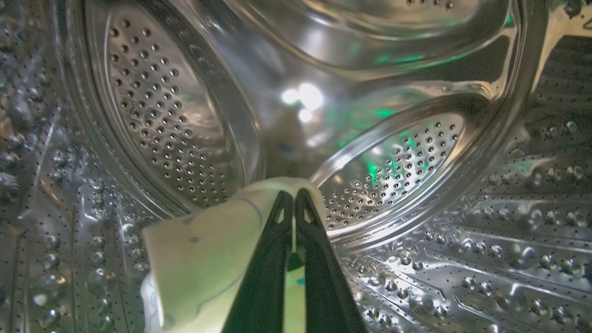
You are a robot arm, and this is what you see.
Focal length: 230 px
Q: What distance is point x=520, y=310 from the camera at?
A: approx. 192 mm
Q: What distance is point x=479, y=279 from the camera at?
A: approx. 231 mm
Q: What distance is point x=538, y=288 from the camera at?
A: approx. 187 mm
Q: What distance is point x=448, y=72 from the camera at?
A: approx. 227 mm
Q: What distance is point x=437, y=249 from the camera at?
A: approx. 275 mm
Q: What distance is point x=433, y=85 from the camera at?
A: approx. 236 mm
